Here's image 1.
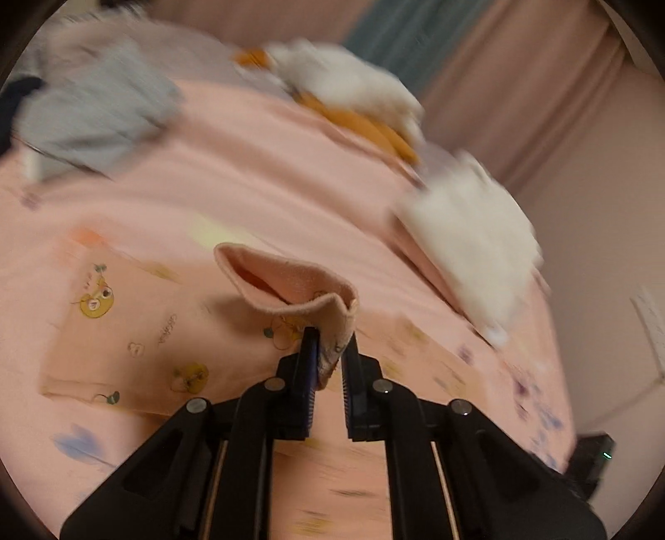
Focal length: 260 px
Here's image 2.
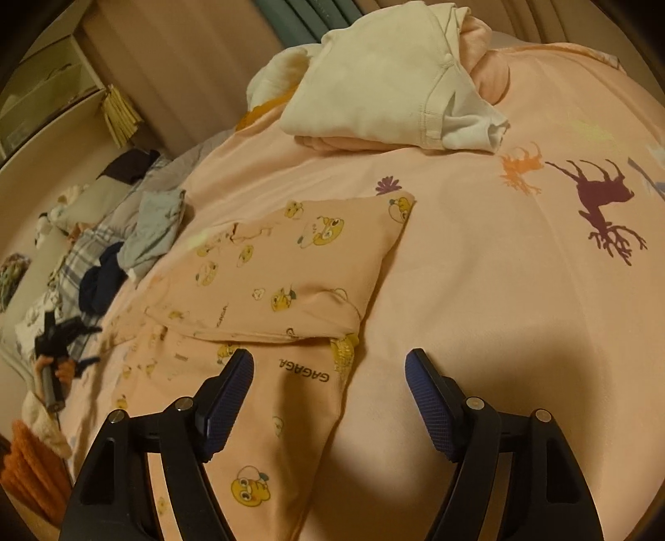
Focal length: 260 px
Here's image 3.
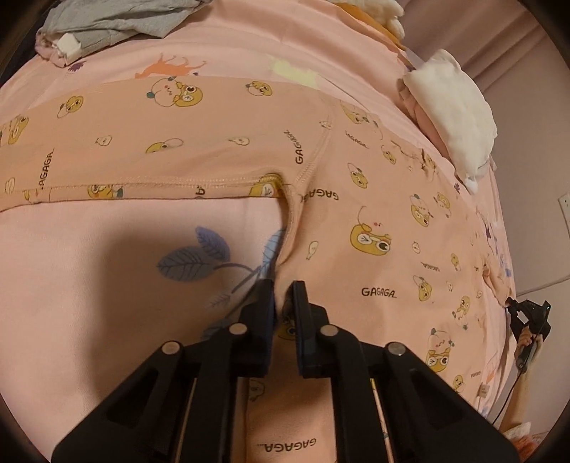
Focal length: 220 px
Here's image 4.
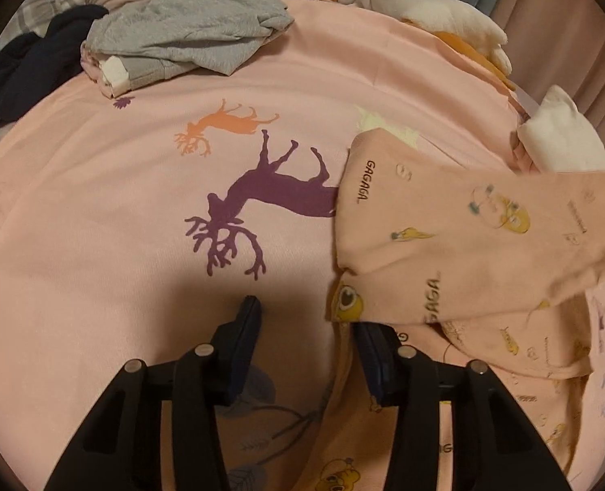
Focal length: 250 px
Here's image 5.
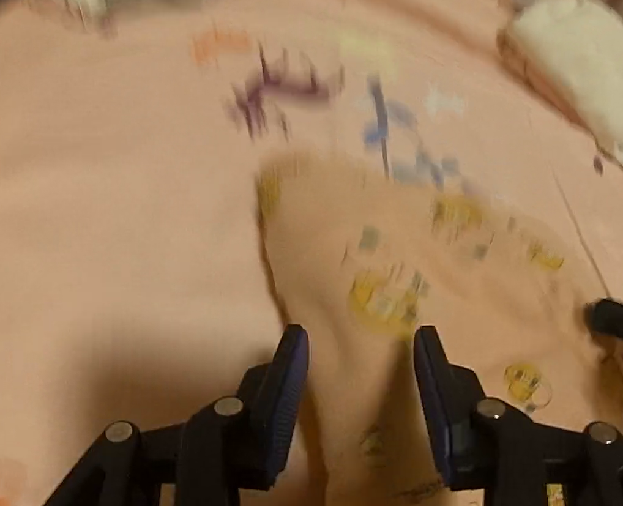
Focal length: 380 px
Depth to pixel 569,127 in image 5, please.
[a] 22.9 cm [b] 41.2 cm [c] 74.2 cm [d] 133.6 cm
b
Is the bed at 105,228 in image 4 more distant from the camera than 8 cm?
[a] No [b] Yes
b
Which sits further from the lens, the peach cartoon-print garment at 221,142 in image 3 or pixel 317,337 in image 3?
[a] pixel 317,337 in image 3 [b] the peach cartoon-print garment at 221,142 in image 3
b
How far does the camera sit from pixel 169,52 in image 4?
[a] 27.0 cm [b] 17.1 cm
b
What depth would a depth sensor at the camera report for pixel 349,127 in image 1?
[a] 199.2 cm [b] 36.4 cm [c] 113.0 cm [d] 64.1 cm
b
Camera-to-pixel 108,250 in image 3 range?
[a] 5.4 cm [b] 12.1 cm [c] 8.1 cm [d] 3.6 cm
c
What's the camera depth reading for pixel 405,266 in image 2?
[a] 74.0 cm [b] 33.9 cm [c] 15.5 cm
c
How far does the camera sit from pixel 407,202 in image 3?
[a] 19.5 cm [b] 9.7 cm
a
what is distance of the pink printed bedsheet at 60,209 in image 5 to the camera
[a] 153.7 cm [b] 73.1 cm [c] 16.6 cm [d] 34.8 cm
c
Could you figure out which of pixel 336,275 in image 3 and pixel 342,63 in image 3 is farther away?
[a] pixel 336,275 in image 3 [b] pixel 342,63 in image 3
b
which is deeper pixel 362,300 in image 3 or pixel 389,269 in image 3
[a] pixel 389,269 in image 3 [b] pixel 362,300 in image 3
a
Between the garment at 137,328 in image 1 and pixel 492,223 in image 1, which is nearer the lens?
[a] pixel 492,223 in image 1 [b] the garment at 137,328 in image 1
b
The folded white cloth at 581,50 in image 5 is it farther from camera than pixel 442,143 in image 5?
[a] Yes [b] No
a
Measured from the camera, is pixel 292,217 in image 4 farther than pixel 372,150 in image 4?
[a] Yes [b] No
b
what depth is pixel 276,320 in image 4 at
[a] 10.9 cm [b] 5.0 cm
a
